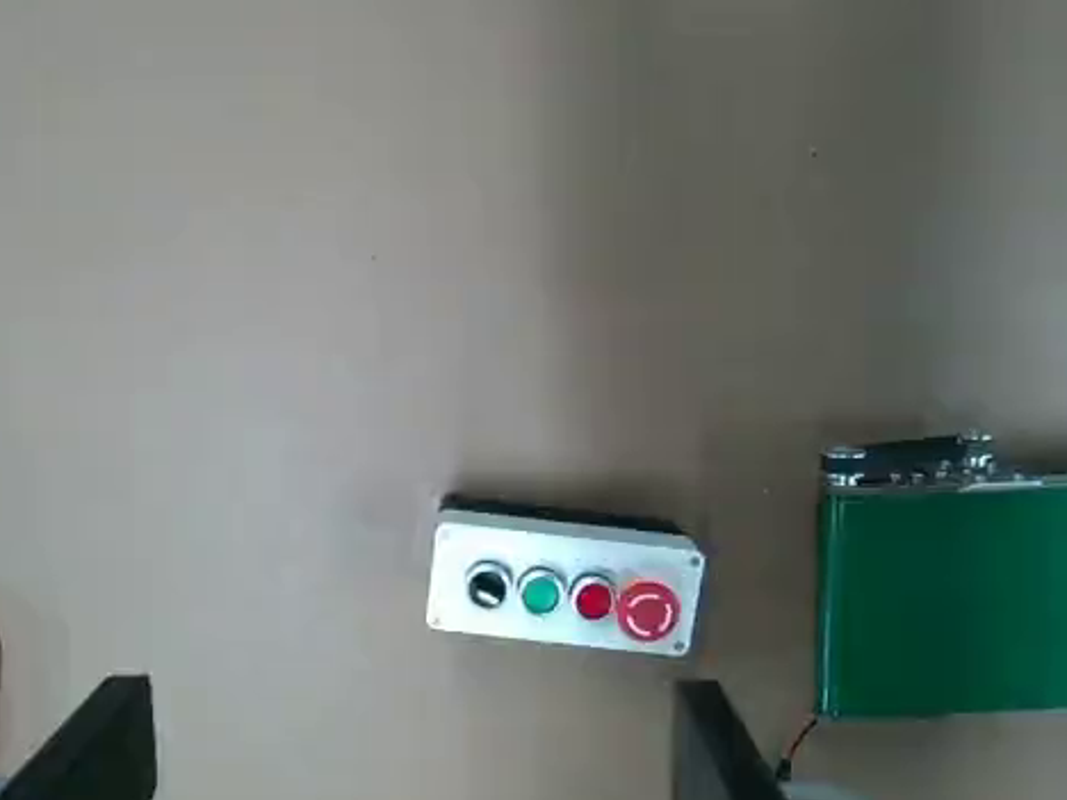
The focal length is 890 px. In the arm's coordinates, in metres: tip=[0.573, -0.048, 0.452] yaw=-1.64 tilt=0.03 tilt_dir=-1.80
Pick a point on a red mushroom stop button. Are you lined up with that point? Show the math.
Red mushroom stop button: at (648, 605)
Where the gripper would land: (446, 393)
Offset right in the picture ≈ 0.123 m
Offset up in the picture ≈ -0.121 m
Picture right, in the arm's axes = (cos(yaw), sin(yaw)) = (cos(-1.64), sin(-1.64)) = (-0.069, -0.998)
Picture up, in the arm's axes = (-sin(yaw), cos(yaw)) = (0.998, -0.069)
Move = offset right * picture right + offset up * picture up = 0.123 * (-0.069, -0.998) + (-0.121) * (0.998, -0.069) = (-0.129, -0.114) m
Target = tip + move = (0.573, -0.048) + (-0.129, -0.114) = (0.444, -0.162) m
Length of the move = sqrt((-0.129)^2 + (-0.114)^2) = 0.172 m
Lined up (within 0.02 m)? 0.172 >= 0.02, so no
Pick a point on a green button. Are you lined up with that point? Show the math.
Green button: at (541, 589)
Where the gripper would land: (446, 393)
Offset right in the picture ≈ 0.058 m
Offset up in the picture ≈ -0.114 m
Picture right, in the arm's axes = (cos(yaw), sin(yaw)) = (cos(-1.64), sin(-1.64)) = (-0.069, -0.998)
Picture up, in the arm's axes = (-sin(yaw), cos(yaw)) = (0.998, -0.069)
Move = offset right * picture right + offset up * picture up = 0.058 * (-0.069, -0.998) + (-0.114) * (0.998, -0.069) = (-0.118, -0.050) m
Target = tip + move = (0.573, -0.048) + (-0.118, -0.050) = (0.455, -0.098) m
Length of the move = sqrt((-0.118)^2 + (-0.050)^2) = 0.128 m
Lined up (within 0.02 m)? 0.128 >= 0.02, so no
